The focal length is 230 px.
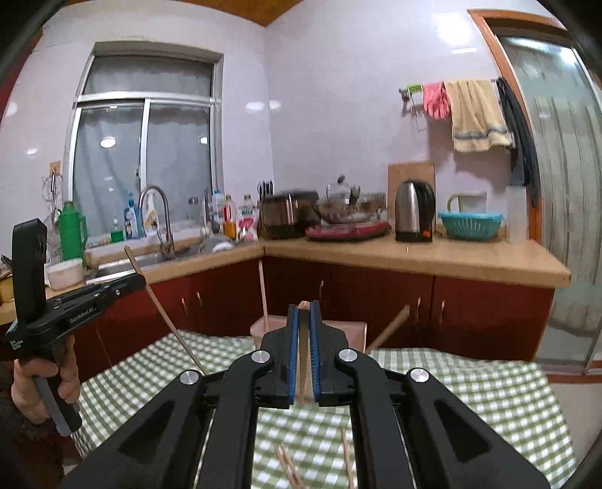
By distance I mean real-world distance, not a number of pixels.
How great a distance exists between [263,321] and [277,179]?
58.11 inches

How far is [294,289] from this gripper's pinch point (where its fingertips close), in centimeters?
81.2

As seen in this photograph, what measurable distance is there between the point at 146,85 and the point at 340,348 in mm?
1958

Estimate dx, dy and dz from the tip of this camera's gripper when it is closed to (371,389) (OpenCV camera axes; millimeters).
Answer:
(18, 3, -73)

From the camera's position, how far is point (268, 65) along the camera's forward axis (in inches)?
59.70

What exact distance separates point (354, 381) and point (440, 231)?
1106 millimetres

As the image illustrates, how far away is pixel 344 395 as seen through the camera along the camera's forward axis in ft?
0.20

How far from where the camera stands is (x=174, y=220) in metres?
1.35

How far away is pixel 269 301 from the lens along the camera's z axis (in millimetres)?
1073

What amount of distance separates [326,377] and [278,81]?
2.03 metres

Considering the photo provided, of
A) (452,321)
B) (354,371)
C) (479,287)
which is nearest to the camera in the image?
(354,371)

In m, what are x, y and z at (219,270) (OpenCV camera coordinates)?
(-0.328, 0.064, 0.867)

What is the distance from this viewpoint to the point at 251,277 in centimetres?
97.7

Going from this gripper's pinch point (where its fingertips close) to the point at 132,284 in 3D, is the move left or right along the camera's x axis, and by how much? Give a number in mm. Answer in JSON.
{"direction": "left", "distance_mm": 176}

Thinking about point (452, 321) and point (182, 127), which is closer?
point (452, 321)

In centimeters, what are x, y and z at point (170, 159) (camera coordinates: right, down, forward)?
(-91.4, -64.8, 130.0)

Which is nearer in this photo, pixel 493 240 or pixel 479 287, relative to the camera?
pixel 479 287

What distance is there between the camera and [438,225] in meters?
0.97

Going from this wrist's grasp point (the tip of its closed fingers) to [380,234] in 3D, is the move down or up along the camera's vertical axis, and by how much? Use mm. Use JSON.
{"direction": "up", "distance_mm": 120}

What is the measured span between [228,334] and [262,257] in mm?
374

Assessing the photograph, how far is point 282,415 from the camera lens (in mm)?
325

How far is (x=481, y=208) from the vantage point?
2.207 ft

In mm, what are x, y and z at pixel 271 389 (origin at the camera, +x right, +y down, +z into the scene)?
(-10, 42, 63)

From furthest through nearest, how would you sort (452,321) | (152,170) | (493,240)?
(152,170) > (493,240) > (452,321)

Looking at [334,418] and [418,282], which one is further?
[418,282]

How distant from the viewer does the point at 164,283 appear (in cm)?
69.8

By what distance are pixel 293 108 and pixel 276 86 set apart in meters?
0.34
